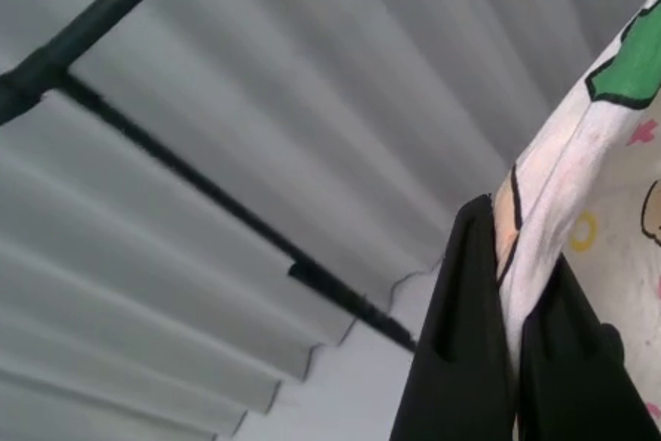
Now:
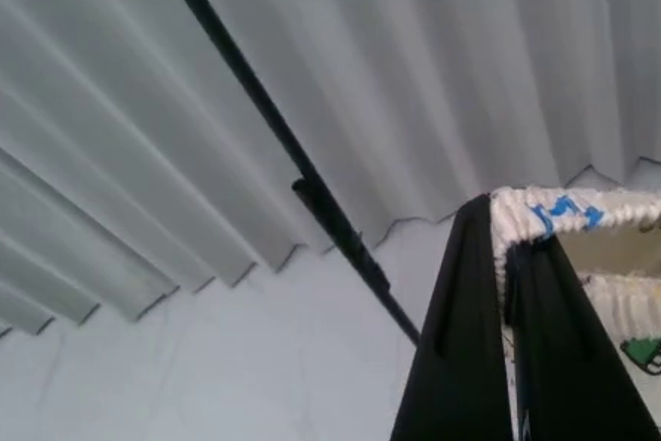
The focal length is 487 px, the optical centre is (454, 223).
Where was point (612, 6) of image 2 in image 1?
[501, 19]
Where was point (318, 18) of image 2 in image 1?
[253, 131]
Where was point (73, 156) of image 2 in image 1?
[72, 349]
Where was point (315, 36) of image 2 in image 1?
[256, 148]
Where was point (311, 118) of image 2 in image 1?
[279, 222]
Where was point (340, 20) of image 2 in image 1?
[273, 125]
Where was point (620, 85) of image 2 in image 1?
[537, 81]
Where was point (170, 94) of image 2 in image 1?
[143, 253]
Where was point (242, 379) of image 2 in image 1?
out of view
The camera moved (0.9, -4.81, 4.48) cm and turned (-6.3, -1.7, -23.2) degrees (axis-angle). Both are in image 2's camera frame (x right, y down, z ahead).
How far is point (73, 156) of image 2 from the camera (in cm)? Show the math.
Same point in image 1: (72, 349)
Lens distortion: small
Corrected for the turn = (72, 349) rotated by (6.3, 1.7, 23.2) degrees = (89, 141)
Disparity in x = 89 − 73 = 16 px
Pixels from centre = 89 − 454 = -365 px
Depth = (focal length × move right − pixels from centre × move ahead) ÷ disparity = (487 × 0.9 − (-365) × 4.48) ÷ 16 = (438.3 − (-1635.2)) ÷ 16 = 2073.5 ÷ 16 = 129.6 cm
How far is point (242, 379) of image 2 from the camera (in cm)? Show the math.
Same point in image 1: out of view, so can't triangulate
Depth ≈ 142.8 cm
